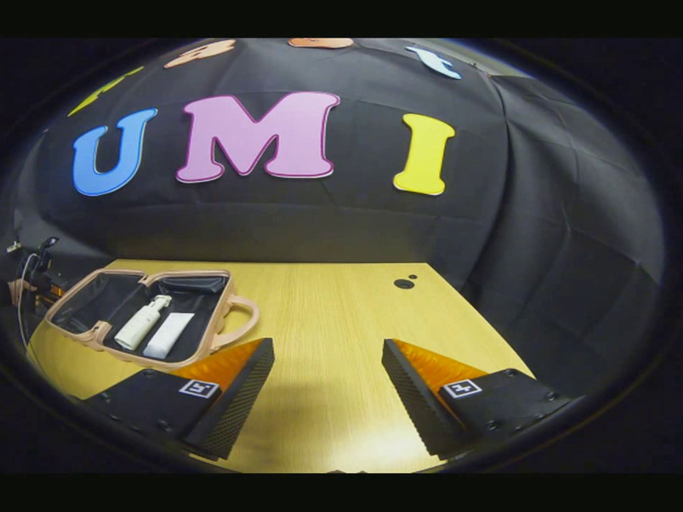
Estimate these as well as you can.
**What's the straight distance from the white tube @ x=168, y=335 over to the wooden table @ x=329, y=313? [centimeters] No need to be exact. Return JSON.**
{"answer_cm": 32}

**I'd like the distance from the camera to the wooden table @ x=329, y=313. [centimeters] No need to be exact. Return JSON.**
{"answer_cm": 42}

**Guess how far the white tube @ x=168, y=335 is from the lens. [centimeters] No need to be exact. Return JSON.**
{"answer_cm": 26}

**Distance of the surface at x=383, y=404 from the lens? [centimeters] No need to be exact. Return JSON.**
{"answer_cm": 22}

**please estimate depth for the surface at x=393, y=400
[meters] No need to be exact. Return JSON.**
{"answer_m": 0.23}

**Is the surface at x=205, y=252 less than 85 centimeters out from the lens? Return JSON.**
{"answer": true}

